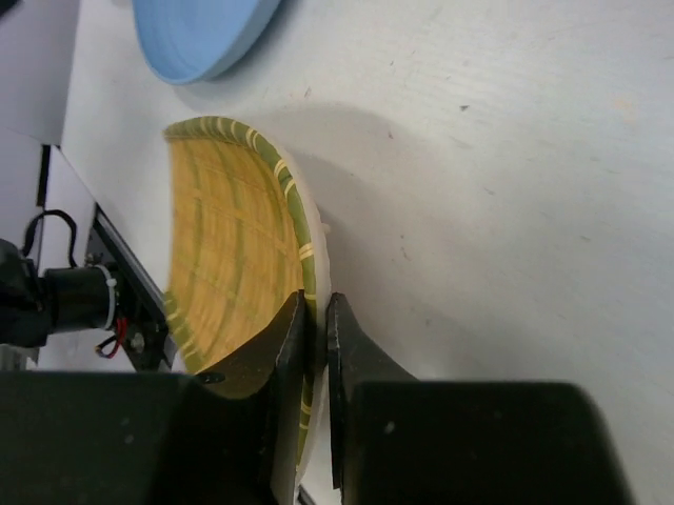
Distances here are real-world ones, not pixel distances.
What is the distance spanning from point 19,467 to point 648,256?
0.156m

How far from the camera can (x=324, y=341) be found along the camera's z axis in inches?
5.10

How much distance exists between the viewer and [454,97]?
6.78 inches

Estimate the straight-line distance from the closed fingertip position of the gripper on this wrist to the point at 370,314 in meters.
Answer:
0.060

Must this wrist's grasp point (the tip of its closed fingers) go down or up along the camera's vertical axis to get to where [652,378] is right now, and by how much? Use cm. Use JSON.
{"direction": "down", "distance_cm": 2.1}

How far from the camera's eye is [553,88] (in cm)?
14.6

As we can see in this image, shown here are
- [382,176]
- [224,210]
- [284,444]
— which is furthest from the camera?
[224,210]

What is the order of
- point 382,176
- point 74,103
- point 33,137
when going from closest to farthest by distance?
point 382,176 < point 74,103 < point 33,137

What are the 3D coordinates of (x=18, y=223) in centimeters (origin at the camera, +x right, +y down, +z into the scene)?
(-48.1, -5.3, 61.5)

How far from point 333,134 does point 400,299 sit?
0.311 ft

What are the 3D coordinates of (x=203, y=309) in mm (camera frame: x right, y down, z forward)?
(-84, 32, 259)

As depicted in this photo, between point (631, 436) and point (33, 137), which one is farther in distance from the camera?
point (33, 137)

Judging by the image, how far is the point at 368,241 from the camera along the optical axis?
20.4 centimetres

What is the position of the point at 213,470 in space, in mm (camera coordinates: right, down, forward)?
(-16, 27, 51)

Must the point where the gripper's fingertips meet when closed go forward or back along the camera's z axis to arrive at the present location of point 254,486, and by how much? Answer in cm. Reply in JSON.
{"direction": "back", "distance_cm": 8.0}

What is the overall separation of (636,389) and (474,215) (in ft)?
0.265

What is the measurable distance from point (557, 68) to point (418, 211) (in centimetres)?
7.4

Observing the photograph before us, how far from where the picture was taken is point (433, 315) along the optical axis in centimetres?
18.0

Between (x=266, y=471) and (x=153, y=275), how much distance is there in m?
0.338

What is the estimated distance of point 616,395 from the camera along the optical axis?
13.4 cm

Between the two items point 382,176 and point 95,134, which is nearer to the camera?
point 382,176

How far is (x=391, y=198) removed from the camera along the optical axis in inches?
7.65

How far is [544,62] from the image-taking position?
0.148 m

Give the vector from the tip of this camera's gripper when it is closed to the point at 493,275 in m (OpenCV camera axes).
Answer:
(0.068, -0.010, 0.012)

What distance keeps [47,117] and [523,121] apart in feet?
2.133

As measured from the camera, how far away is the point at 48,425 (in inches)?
1.22

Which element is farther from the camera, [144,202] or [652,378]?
[144,202]
